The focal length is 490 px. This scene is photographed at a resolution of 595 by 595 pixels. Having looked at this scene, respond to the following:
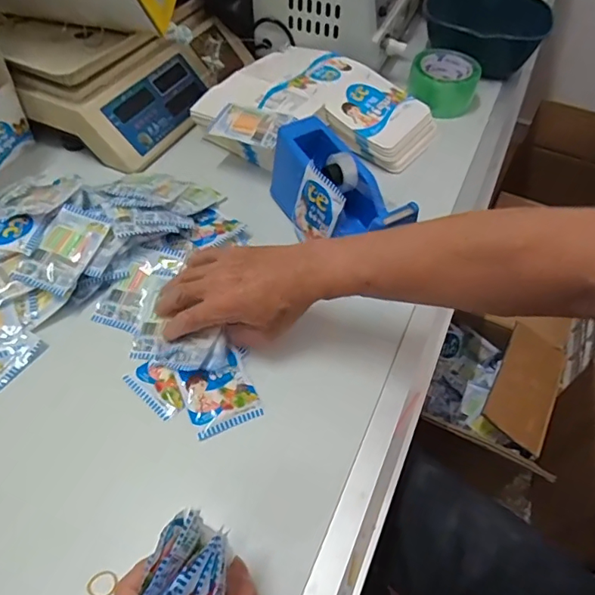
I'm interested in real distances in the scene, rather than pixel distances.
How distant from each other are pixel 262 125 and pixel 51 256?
0.30m

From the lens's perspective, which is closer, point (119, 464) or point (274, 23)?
point (119, 464)

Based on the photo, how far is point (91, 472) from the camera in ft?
1.69

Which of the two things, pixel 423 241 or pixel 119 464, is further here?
pixel 119 464

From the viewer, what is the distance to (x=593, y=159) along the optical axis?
1619 millimetres

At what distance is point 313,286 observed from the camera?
1.378 feet

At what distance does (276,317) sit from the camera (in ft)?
1.43

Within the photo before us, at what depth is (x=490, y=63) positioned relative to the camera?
0.88 metres

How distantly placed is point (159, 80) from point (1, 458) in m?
0.54

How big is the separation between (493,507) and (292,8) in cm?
75.8

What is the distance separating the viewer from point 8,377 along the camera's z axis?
0.47 m

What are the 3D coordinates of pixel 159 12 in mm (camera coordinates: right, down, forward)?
(-173, -356, 648)

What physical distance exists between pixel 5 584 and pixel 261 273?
35.5 centimetres

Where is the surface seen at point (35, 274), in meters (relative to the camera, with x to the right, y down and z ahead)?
(-0.267, -0.022, 0.509)

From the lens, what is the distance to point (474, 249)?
1.140 feet

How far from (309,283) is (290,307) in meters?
0.03

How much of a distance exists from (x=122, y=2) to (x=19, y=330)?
0.41 metres

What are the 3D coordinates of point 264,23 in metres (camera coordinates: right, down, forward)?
(-0.051, -0.438, 0.824)

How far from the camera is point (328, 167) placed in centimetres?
55.9

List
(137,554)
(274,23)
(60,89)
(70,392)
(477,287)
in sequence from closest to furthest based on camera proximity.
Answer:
(477,287)
(137,554)
(70,392)
(60,89)
(274,23)

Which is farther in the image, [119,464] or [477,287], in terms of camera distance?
[119,464]

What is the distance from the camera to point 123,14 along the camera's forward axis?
650 millimetres

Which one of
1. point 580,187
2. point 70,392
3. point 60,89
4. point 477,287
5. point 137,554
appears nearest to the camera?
point 477,287
